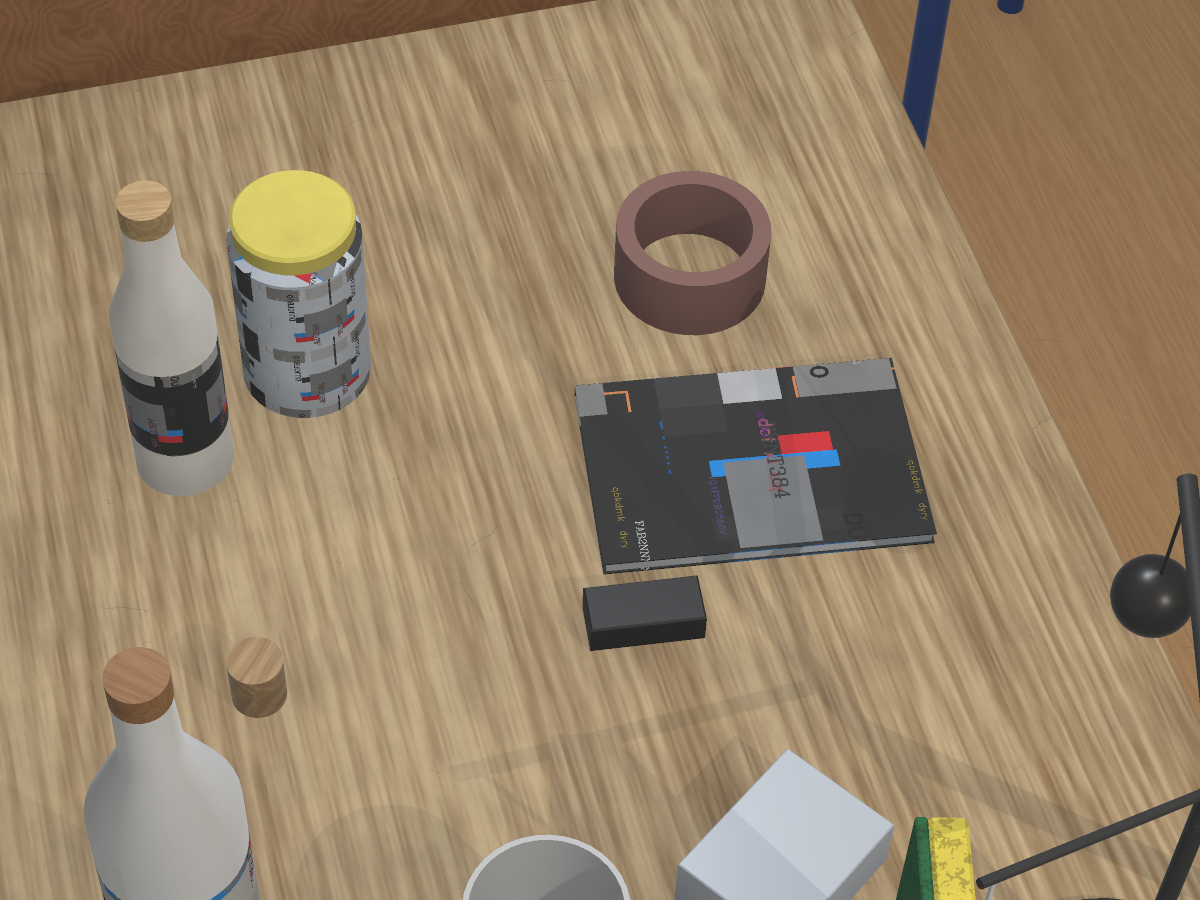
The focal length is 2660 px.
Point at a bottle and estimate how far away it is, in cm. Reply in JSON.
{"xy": [167, 352], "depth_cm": 151.0}
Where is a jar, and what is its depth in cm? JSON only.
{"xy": [299, 293], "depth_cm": 155.6}
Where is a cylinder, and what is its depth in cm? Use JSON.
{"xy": [256, 677], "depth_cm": 149.7}
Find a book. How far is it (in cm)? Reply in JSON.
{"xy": [751, 465], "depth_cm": 162.9}
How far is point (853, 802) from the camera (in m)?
1.453
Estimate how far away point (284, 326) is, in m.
1.580
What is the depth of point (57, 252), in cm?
173.5
